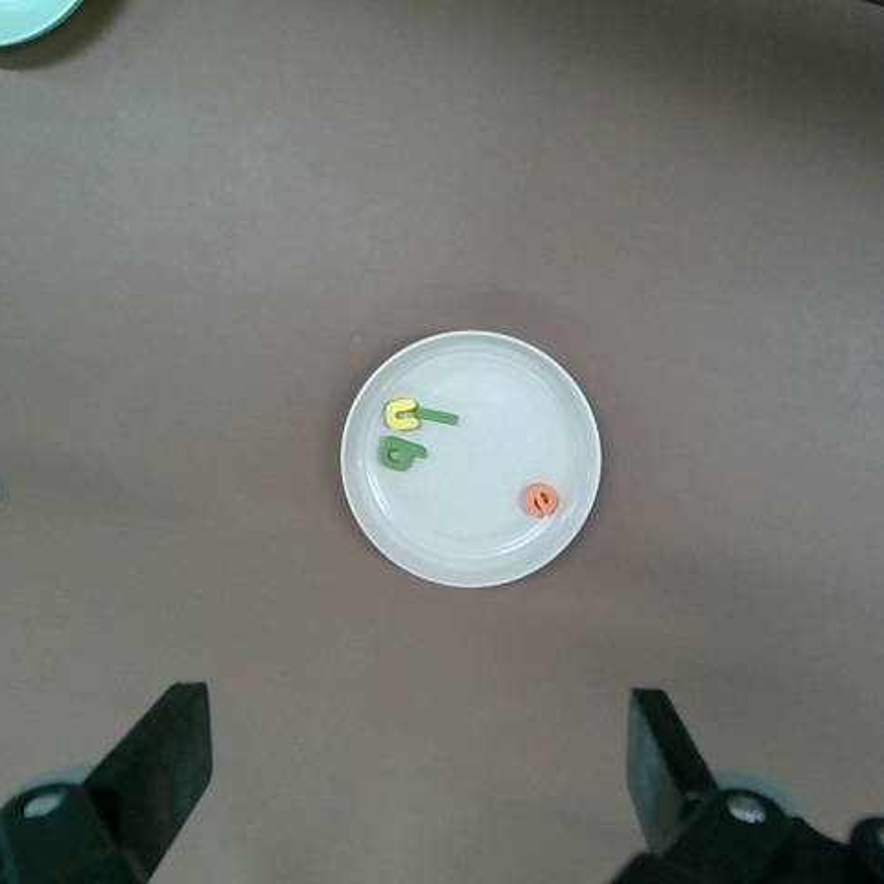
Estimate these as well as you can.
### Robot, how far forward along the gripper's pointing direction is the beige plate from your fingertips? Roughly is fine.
401 millimetres from the fingertips.

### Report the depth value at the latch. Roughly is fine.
I don't see a latch.

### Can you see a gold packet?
nope

